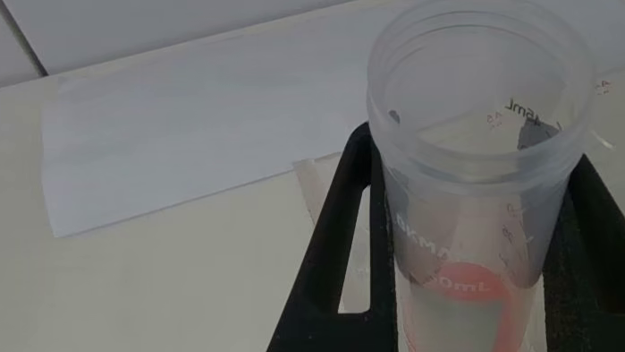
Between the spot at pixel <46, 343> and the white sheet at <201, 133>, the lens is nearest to the spot at pixel <46, 343>.
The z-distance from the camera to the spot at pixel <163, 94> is thirty centimetres.
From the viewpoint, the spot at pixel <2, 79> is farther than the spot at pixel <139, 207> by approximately seven centimetres.
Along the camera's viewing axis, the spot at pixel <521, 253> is ten centimetres out.
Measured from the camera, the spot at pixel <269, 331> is twenty-one centimetres away.
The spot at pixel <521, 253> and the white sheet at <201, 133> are twenty centimetres apart.
